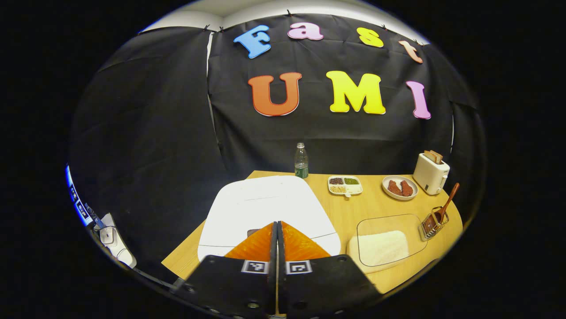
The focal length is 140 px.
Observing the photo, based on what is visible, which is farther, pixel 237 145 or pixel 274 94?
pixel 237 145

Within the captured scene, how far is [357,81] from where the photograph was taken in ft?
2.137

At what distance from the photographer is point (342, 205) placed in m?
0.461

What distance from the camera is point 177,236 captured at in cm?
60.5

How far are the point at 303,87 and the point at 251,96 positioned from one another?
35.7 centimetres

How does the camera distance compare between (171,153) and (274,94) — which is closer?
(171,153)

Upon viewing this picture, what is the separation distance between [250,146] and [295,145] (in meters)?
0.325

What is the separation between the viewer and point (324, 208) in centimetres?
46.0

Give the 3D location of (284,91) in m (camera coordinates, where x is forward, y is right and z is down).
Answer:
(0.797, 0.009, -0.505)

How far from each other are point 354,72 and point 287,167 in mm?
862

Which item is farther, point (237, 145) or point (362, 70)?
point (237, 145)

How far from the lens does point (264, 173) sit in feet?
2.558

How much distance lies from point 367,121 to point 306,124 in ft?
1.276

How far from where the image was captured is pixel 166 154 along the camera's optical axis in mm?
608

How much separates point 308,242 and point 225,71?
1.201 metres

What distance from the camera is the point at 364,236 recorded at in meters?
0.286

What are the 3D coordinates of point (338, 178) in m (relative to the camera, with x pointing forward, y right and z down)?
(0.633, 0.267, 0.095)

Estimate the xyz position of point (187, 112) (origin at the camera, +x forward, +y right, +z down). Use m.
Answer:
(0.705, -0.612, -0.356)

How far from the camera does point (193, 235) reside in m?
0.362

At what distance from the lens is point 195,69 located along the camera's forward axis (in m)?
0.657

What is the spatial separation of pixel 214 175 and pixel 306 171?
67.9 cm
